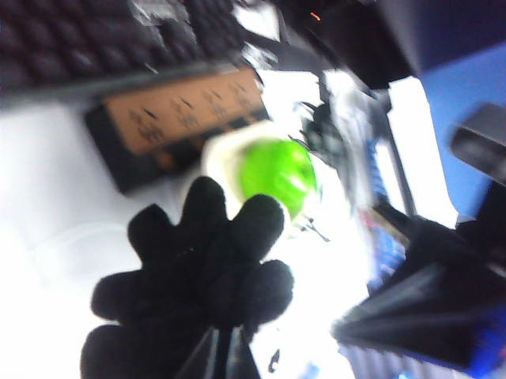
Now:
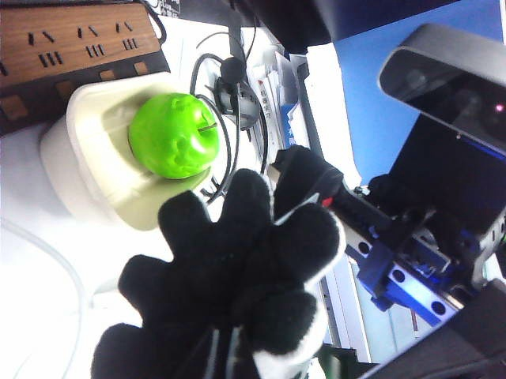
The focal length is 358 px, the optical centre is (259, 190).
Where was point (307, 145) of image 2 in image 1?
[394, 178]
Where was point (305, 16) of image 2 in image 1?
[389, 57]
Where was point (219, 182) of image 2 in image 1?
[312, 217]
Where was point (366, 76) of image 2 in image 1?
[455, 107]
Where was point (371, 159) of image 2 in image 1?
[467, 188]
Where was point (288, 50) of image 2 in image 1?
[371, 87]
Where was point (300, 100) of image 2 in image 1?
[383, 134]
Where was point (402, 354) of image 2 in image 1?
moved
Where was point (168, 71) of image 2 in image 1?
[268, 118]
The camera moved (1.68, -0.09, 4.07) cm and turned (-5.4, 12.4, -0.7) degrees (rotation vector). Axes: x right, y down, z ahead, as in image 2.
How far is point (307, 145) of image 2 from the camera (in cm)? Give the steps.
In image 1: (394, 178)
Lens distortion: small
With the camera's turn undone = (394, 178) rotated by (5.4, -12.4, 0.7) degrees = (312, 147)
Disparity in x = 312 - 307 = 5 px, too small to triangulate
Depth by eye ≈ 61.8 cm
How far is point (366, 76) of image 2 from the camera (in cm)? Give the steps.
In image 1: (455, 107)
Lens distortion: small
With the camera's turn undone = (455, 107) rotated by (5.4, -12.4, 0.7) degrees = (368, 81)
Disparity in y = 81 - 76 = 5 px, too small to triangulate
Depth by eye ≈ 77.5 cm
